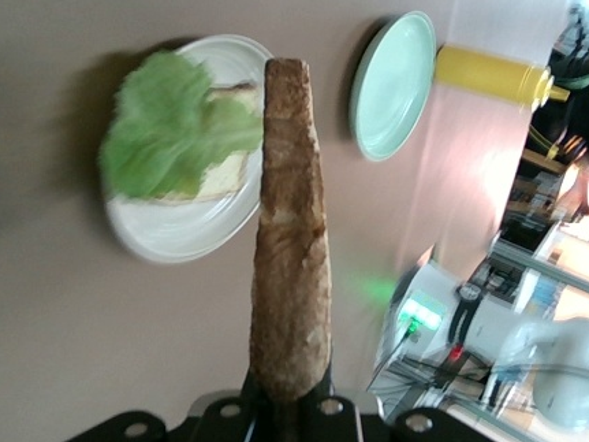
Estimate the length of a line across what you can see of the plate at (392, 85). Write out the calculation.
Physical size ≈ 20.0 cm
Edge pixels: (365, 156), (420, 13)
Size in the image = √((420 − 365)² + (156 − 13)²) = 153 px
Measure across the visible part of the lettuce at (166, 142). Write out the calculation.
Physical size ≈ 10.3 cm
Edge pixels: (122, 194), (208, 93)
Size in the image = √((208 − 122)² + (194 − 93)²) = 133 px
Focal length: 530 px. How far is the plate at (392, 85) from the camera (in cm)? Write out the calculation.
Distance = focal length × physical size ÷ size in the image = 530 × 20.0 ÷ 153 = 69.3 cm
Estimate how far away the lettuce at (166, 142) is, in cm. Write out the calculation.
Distance = focal length × physical size ÷ size in the image = 530 × 10.3 ÷ 133 = 41.0 cm
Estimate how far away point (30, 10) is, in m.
0.318
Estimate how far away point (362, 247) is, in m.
0.853
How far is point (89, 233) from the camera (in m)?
0.407
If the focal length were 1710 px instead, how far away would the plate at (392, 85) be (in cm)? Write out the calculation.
Distance = focal length × physical size ÷ size in the image = 1710 × 20.0 ÷ 153 = 223.5 cm
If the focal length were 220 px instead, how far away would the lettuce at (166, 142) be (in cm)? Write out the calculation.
Distance = focal length × physical size ÷ size in the image = 220 × 10.3 ÷ 133 = 17.0 cm
